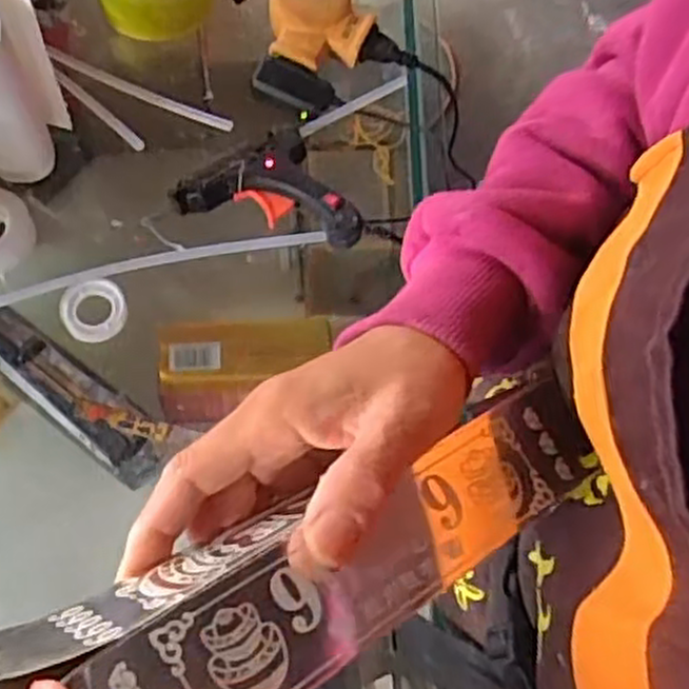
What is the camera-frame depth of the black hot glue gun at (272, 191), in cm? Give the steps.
Edge pixels: (170, 191), (365, 231)
Actual size parallel to the image plane ≈ 13.5 cm
Size in the image = sqrt((365 - 170)^2 + (231 - 191)^2) = 199 px
Focal length ≈ 820 px
Distance from the camera = focal length * actual size / size in the image = 820 * 13.5 / 199 = 55.6 cm
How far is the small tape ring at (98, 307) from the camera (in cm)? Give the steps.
Edge pixels: (58, 311), (128, 311)
Actual size parallel to the image plane ≈ 4.6 cm
Size in the image = 128 - 58 = 70 px
Distance from the camera = focal length * actual size / size in the image = 820 * 4.6 / 70 = 53.9 cm
